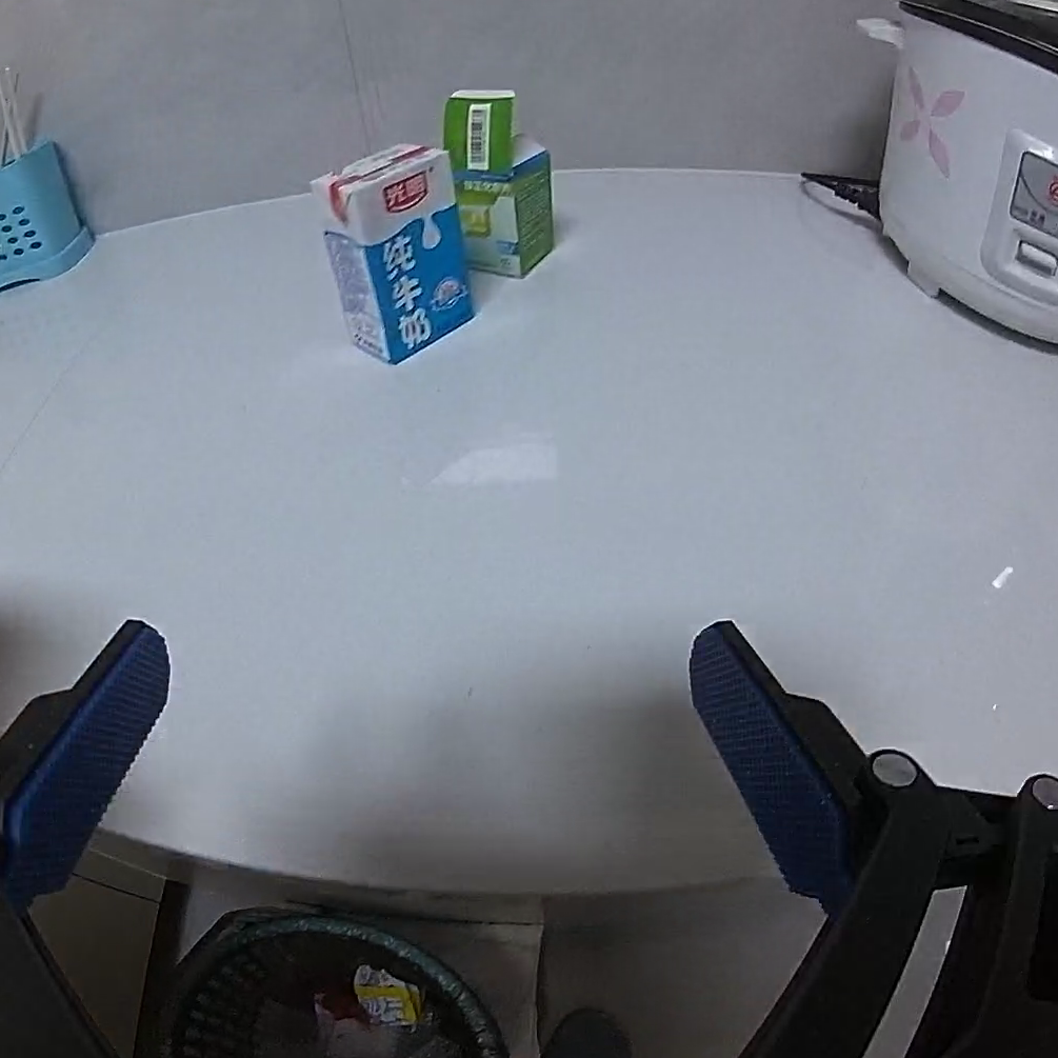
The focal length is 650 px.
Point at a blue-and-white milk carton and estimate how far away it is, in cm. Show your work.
Position in the image: (401, 253)
Edges: (331, 272), (463, 238)
Apparent size = sqrt((463 - 331)^2 + (272 - 238)^2) = 136 px
Actual size ≈ 7.5 cm
Depth = focal length * actual size / apparent size = 650 * 7.5 / 136 = 35.8 cm
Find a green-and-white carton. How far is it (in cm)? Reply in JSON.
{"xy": [504, 193], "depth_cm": 37.1}
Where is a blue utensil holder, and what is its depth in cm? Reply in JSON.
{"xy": [12, 221], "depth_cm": 52.3}
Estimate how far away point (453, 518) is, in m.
0.279
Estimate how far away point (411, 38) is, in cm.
46.2
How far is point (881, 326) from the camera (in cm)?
33.2
